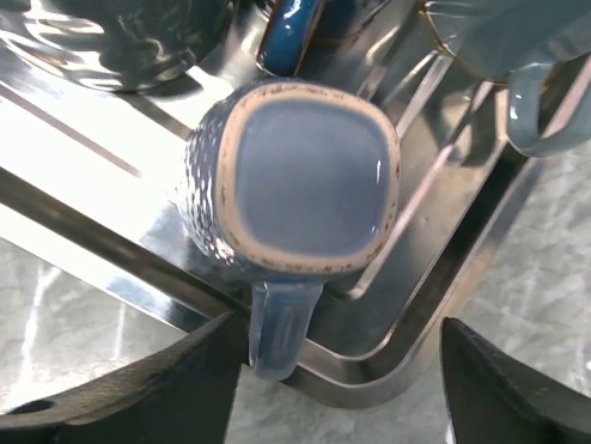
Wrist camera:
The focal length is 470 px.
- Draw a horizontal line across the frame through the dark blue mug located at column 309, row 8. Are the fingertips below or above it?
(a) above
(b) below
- b
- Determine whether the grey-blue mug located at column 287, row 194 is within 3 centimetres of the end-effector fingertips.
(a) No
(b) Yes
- a
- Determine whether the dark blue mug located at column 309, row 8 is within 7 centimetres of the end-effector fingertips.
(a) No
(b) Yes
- a
